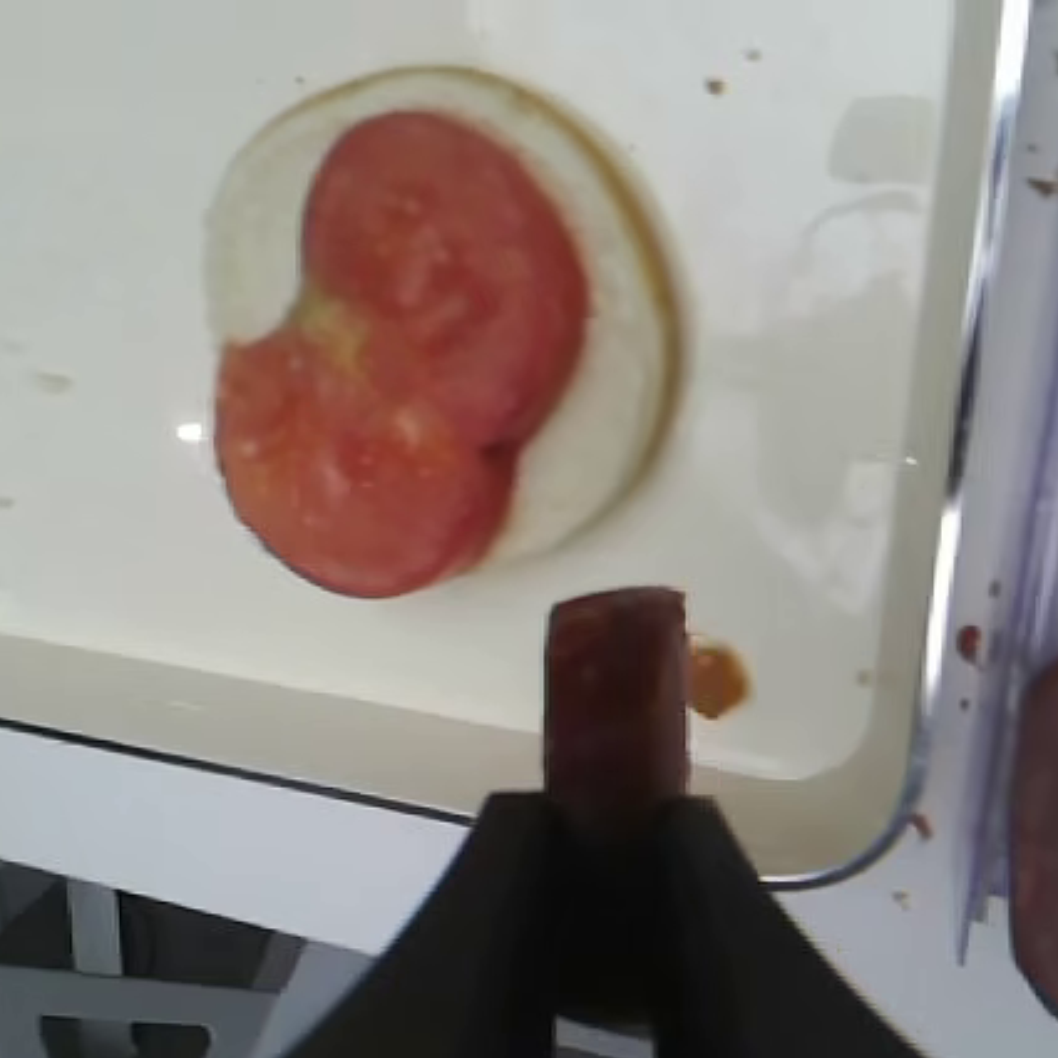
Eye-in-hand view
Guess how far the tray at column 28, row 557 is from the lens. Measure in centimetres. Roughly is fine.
29 centimetres
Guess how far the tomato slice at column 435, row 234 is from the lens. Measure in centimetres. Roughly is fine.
21 centimetres
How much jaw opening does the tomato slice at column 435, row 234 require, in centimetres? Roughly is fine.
4 centimetres
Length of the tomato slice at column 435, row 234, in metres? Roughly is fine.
0.06 metres
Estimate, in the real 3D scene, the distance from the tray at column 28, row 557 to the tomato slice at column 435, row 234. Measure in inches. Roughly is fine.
6 inches
